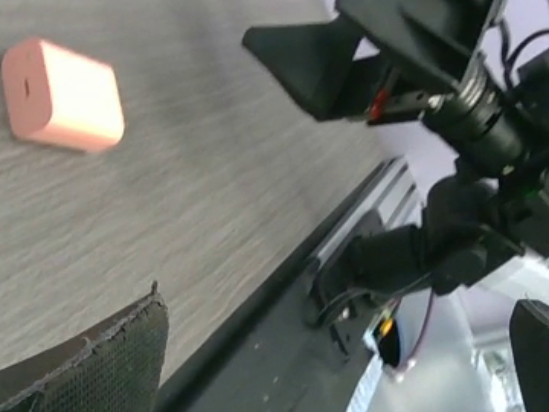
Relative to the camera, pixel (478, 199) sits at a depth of 46 centimetres.
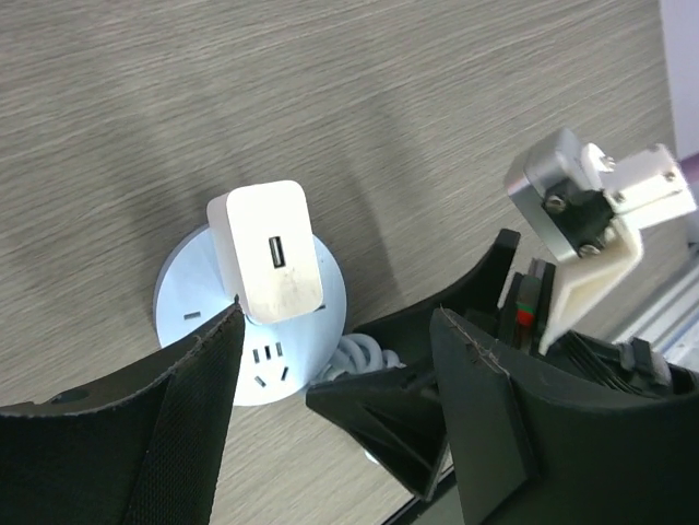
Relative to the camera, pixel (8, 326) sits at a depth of 20 centimetres.
